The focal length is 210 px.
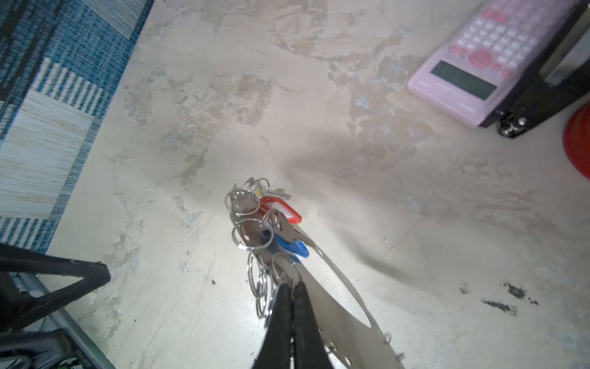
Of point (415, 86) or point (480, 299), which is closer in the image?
point (480, 299)

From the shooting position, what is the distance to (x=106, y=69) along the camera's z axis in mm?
520

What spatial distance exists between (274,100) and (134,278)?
0.359 metres

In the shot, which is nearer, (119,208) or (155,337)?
(155,337)

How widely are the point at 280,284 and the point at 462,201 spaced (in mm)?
219

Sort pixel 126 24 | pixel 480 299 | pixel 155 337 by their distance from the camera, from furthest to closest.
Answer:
pixel 126 24 → pixel 155 337 → pixel 480 299

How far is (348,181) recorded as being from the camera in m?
0.258

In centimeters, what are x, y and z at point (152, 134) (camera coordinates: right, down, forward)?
(-27.5, -8.8, 41.1)

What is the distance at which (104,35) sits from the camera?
50.3 centimetres

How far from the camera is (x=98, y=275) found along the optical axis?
6.18 inches

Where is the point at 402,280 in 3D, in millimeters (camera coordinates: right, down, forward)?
(116, 96, 218)

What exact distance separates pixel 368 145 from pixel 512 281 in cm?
17.9

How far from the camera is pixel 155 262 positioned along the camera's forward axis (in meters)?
0.339

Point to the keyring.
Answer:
(281, 231)

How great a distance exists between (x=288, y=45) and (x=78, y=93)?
1.694 feet

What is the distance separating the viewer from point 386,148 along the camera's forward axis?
0.824ft

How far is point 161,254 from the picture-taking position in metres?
0.337

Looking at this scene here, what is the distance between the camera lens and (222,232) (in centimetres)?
30.6
